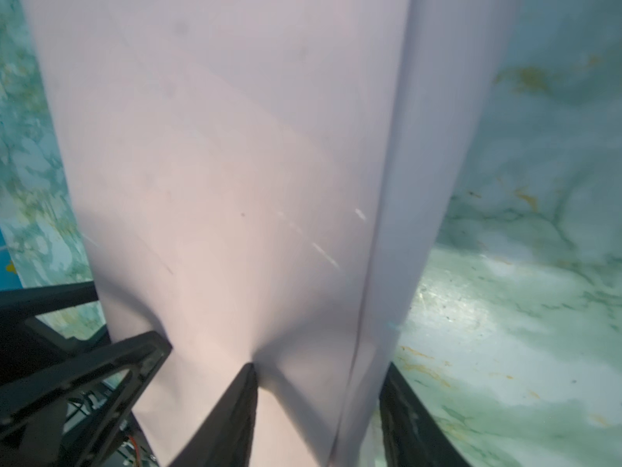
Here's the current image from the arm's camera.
Prompt: Which one is less deep in the scene, pixel [425, 285] or pixel [602, 98]?
A: pixel [602, 98]
B: pixel [425, 285]
Response: A: pixel [602, 98]

Prompt: From this vantage point, how far off is pixel [230, 204]?
A: 6.6 centimeters
B: 3.2 centimeters
C: 13.4 centimeters
D: 27.3 centimeters
Response: A: 6.6 centimeters

Prompt: How far apart, point to point, are pixel [224, 288] and pixel [544, 223]?
A: 6.0 centimeters
B: 26.3 centimeters
C: 12.5 centimeters
Response: C: 12.5 centimeters

Prompt: How far is pixel [544, 223] from me, looking through this camera?
A: 39.6 centimeters
B: 20.2 centimeters
C: 10.3 centimeters
D: 5.3 centimeters
Response: C: 10.3 centimeters

Prompt: Estimate the extra distance from the camera to pixel [602, 185] compared with pixel [210, 221]. In centimetres, please.
Response: 2.1 centimeters

Prompt: From the camera, how far is pixel [224, 288]?
A: 1.1 centimeters
B: 2.2 centimeters
C: 8.3 centimeters
D: 4.2 centimeters
Response: C: 8.3 centimeters

